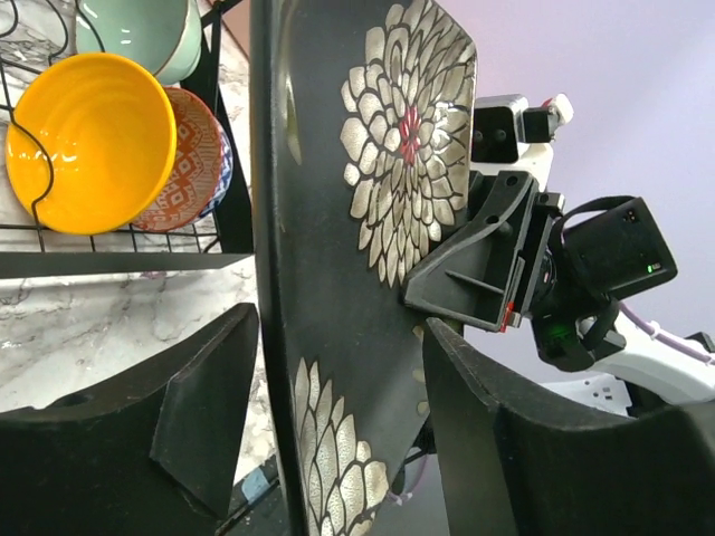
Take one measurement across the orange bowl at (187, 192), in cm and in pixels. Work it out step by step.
Physical size ≈ 10.5 cm
Opposite edges: (169, 230), (200, 100)
Apparent size = sqrt((200 - 169)^2 + (230 - 100)^2) = 134 px
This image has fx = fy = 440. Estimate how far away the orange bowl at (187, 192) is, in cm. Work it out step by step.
Distance from the camera = focal length * physical size / apparent size = 440 * 10.5 / 134 = 34.5 cm
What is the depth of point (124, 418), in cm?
6.5
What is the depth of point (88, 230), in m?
0.291
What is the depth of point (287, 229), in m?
0.126
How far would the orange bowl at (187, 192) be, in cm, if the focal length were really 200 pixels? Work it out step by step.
Distance from the camera = focal length * physical size / apparent size = 200 * 10.5 / 134 = 15.7 cm
